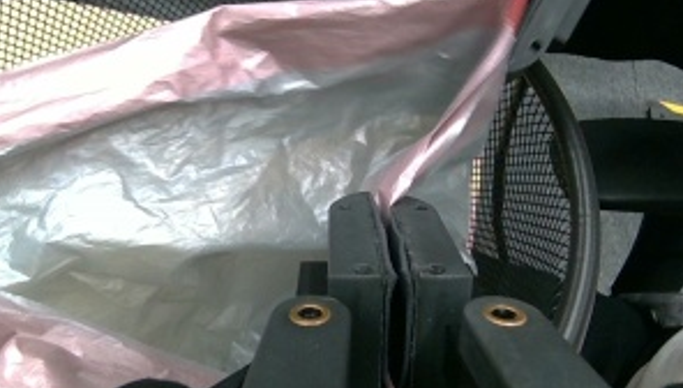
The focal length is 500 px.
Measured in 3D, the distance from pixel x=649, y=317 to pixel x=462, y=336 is 0.477 metres.
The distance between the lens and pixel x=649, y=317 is 0.457 metres.
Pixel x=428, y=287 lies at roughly 0.082 metres from the camera.
